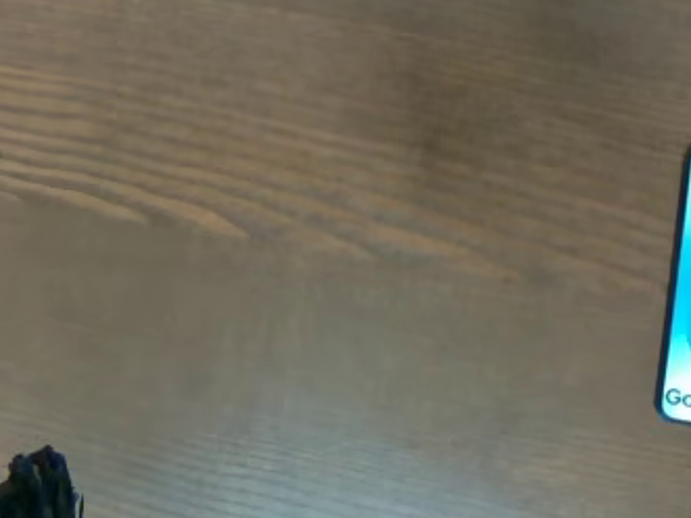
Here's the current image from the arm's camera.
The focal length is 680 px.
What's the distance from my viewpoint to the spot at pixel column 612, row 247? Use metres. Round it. Close to 0.38m.
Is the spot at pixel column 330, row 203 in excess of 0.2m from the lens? Yes.
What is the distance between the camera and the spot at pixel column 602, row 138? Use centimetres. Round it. Roughly 39cm.
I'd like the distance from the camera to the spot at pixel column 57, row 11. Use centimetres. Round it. Roughly 43cm.
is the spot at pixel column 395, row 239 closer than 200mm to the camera No.
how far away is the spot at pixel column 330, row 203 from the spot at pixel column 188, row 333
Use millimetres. Straight line: 110mm.
